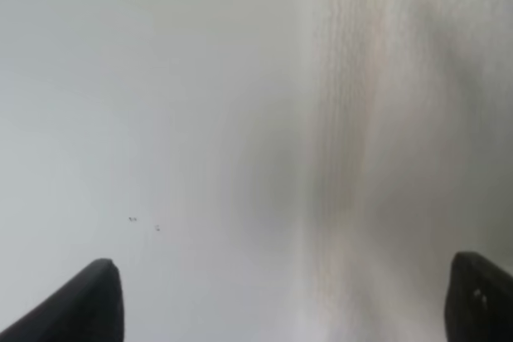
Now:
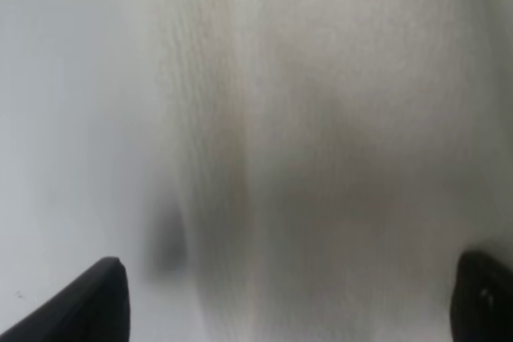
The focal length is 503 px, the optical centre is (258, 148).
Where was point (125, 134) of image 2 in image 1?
[265, 113]
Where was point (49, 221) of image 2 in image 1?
[197, 170]
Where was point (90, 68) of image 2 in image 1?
[249, 61]
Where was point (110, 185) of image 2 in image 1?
[247, 150]
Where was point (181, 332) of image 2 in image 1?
[279, 278]
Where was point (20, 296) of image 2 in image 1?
[164, 225]
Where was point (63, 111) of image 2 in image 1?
[224, 90]
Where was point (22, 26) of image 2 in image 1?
[208, 25]
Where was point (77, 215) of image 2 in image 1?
[218, 169]
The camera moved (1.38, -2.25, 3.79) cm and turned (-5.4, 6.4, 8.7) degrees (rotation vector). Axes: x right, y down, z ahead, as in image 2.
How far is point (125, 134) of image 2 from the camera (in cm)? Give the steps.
Same point in image 1: (265, 113)
Lens distortion: small
With the camera's turn undone = (265, 113) rotated by (5.4, -6.4, -8.7) degrees = (199, 68)
Parallax in x = 199 - 125 = 74 px
Pixels from centre = 199 - 258 = -59 px
Depth = (focal length * move right - pixels from centre * move ahead) / parallax = (503 * 1.38 - (-59) * 3.79) / 74 = (694.14 - (-223.61)) / 74 = 917.75 / 74 = 12.4 cm
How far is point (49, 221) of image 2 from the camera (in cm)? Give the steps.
Same point in image 1: (197, 170)
Lens distortion: small
With the camera's turn undone = (197, 170) rotated by (5.4, -6.4, -8.7) degrees = (140, 136)
Parallax in x = 140 - 49 = 91 px
Pixels from centre = 140 - 258 = -118 px
Depth = (focal length * move right - pixels from centre * move ahead) / parallax = (503 * 1.38 - (-118) * 3.79) / 91 = (694.14 - (-447.22)) / 91 = 1141.36 / 91 = 12.5 cm
